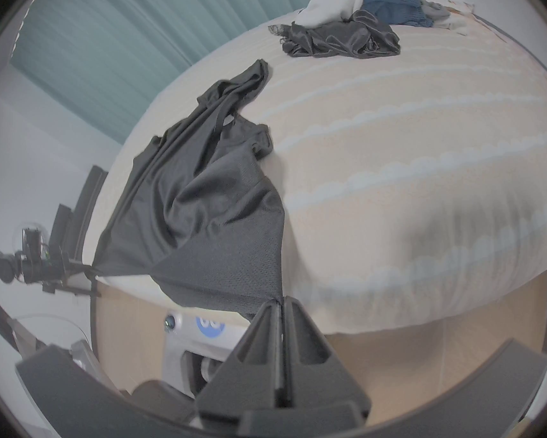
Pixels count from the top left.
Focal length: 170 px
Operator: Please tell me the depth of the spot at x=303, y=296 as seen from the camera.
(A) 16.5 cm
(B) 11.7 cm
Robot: B
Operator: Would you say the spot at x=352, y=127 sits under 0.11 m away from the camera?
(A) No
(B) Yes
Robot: A
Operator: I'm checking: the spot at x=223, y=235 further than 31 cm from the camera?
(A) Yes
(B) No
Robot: B
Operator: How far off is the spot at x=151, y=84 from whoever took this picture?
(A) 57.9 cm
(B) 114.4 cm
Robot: B
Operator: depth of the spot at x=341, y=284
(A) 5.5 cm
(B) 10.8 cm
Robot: B
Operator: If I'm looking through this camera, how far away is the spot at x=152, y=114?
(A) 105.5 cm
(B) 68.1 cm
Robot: B
